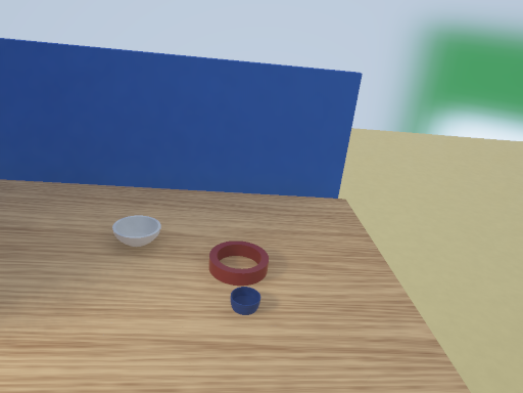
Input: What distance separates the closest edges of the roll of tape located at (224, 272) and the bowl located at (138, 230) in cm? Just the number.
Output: 10.3
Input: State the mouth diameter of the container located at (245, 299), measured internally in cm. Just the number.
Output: 4.3
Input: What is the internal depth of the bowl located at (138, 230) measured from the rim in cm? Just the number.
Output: 2.5
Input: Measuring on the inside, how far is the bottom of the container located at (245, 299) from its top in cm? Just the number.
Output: 1.5
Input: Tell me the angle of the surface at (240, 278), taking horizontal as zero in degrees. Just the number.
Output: 89
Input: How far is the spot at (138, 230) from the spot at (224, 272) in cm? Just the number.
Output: 21.1
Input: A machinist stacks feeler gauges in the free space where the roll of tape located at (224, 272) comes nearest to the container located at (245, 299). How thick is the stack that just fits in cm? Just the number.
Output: 2.8
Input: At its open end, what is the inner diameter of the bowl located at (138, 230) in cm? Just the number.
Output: 7.4
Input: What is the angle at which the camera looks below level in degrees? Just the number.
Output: 24
